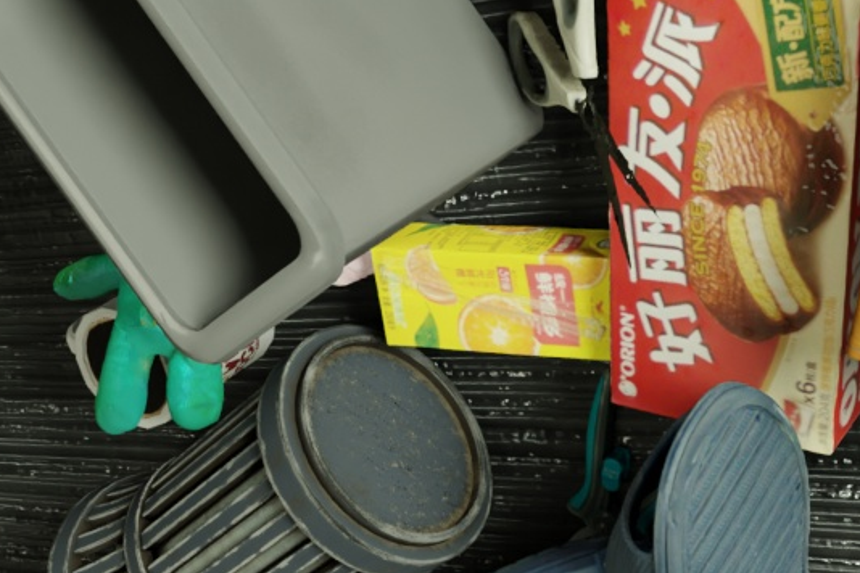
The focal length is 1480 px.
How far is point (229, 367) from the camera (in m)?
0.83
